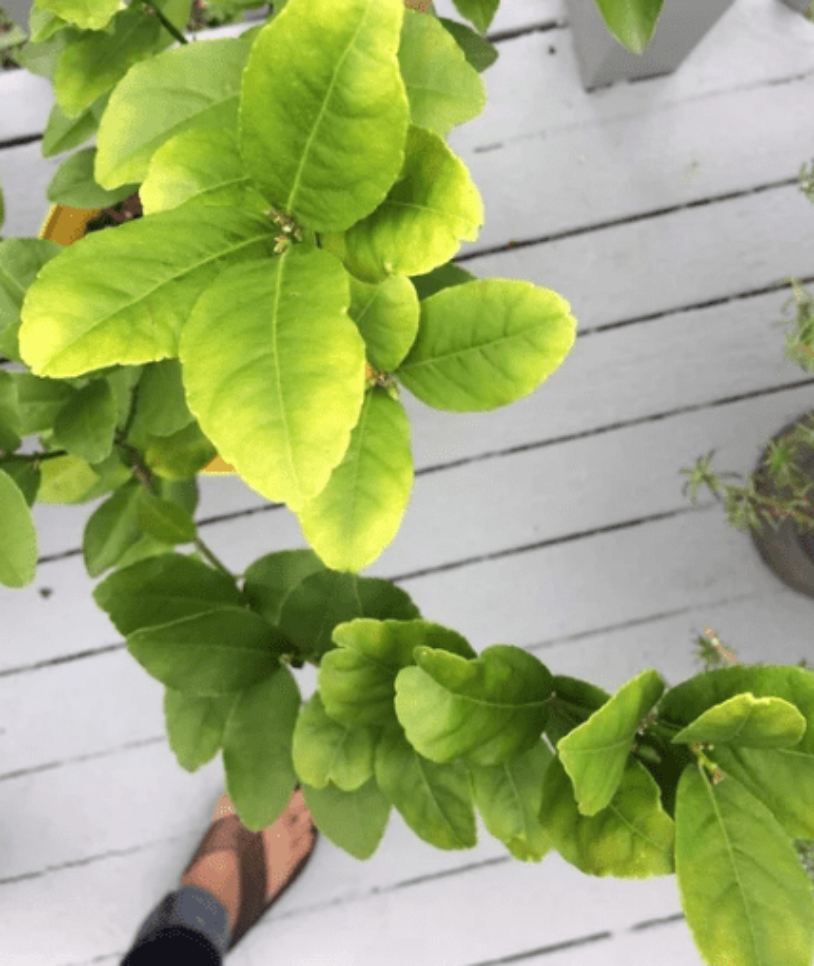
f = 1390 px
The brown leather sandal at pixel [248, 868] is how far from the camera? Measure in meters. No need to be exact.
1.61 meters
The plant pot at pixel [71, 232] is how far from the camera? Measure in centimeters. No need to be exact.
126 centimeters
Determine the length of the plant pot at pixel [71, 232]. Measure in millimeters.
283 millimeters
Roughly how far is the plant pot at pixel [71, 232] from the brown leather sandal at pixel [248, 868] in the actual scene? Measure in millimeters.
768 millimeters
